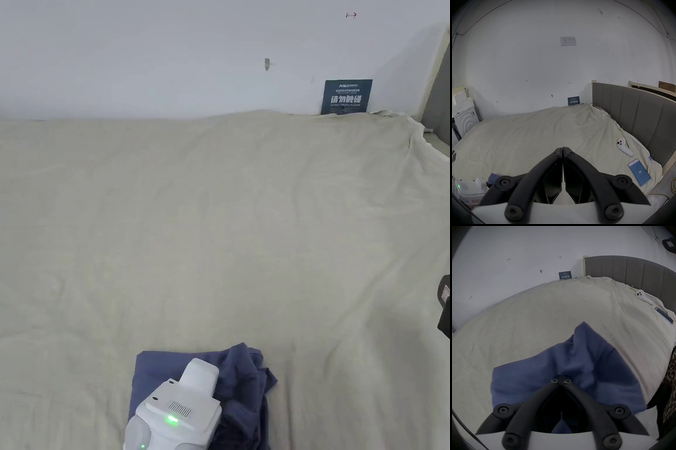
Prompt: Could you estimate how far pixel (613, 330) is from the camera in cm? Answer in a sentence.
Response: Pixel (613, 330) sits about 20.7 cm away.

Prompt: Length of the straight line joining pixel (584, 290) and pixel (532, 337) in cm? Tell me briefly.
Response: Around 40.3 cm, point to point.

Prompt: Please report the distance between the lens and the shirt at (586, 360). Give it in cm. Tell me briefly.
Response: Roughly 13.0 cm.

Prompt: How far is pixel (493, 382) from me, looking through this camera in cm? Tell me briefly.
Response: 10.9 cm.

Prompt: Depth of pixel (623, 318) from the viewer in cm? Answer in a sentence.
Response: It's roughly 23.7 cm from the lens.

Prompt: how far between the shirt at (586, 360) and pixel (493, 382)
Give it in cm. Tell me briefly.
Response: ~17.8 cm

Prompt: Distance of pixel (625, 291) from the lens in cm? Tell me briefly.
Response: 41.1 cm, roughly.

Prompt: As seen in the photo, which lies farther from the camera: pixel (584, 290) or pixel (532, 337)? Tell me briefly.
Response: Farther: pixel (584, 290)

